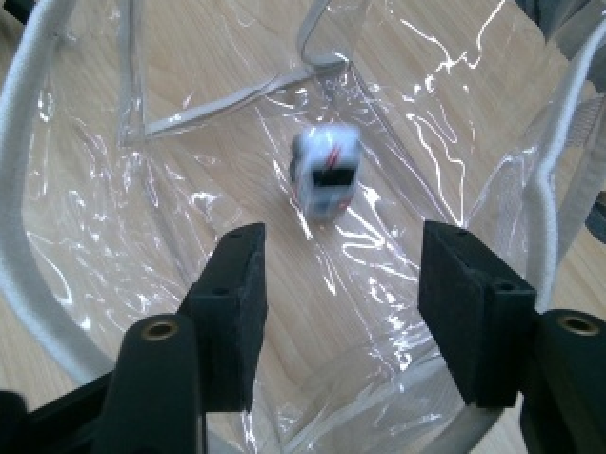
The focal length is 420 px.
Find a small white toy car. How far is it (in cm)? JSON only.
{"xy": [326, 147], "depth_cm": 25.8}
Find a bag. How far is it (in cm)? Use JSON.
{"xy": [166, 92], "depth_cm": 32.7}
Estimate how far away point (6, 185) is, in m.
0.089
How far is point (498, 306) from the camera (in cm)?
7.1
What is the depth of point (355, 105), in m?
0.338
